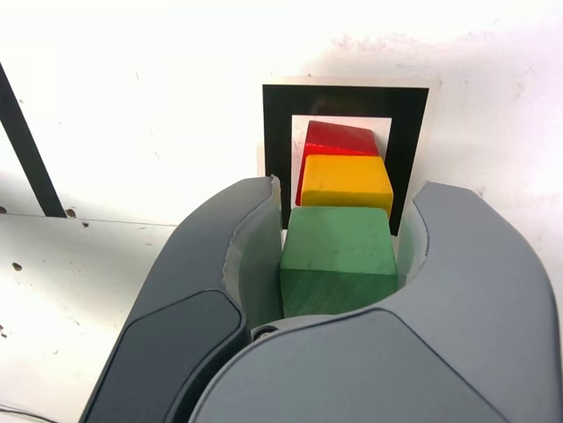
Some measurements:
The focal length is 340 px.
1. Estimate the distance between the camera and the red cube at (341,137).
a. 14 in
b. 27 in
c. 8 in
c
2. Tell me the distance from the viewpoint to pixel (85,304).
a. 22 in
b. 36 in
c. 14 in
c
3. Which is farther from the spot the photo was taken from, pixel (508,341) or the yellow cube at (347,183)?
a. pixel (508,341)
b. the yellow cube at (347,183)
b
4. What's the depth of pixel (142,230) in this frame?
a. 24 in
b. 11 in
b
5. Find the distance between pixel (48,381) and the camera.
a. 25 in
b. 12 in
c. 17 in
c
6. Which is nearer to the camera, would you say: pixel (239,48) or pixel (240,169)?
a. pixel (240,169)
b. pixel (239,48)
b
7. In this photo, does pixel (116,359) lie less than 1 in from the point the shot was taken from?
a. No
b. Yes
a
